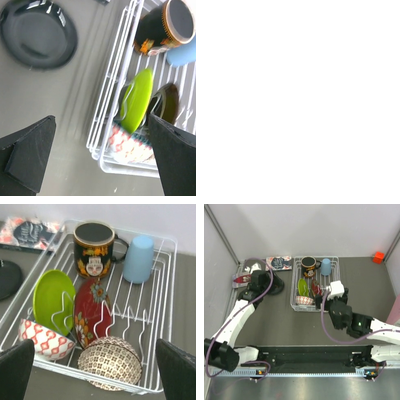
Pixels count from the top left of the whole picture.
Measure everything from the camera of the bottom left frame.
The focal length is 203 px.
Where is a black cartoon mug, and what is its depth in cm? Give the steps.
Location: (93, 249)
Edges: (101, 222), (101, 277)
Span in pixels = 277 - 222 = 55 px
Actual span: about 13.8 cm
Distance from the camera = focal length * actual span / span in pixels = 203 * 13.8 / 55 = 50.9 cm
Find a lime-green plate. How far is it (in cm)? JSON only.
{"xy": [54, 299], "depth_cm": 43.2}
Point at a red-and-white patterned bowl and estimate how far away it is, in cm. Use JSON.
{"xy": [45, 341], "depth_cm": 34.5}
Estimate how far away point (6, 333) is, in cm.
48.0
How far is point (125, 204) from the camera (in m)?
0.593
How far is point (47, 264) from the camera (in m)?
0.608
